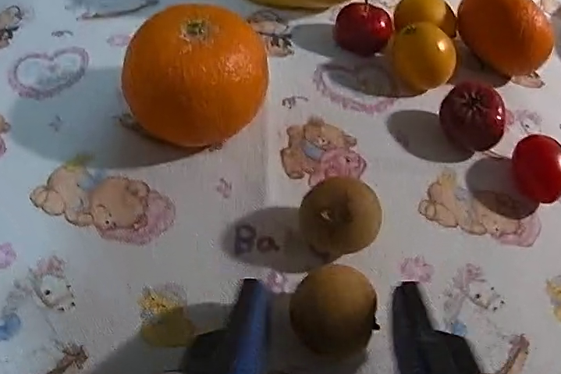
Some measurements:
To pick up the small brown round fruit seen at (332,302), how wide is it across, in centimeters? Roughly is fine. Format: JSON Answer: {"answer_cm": 2}
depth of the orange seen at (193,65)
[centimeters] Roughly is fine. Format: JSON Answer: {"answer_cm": 14}
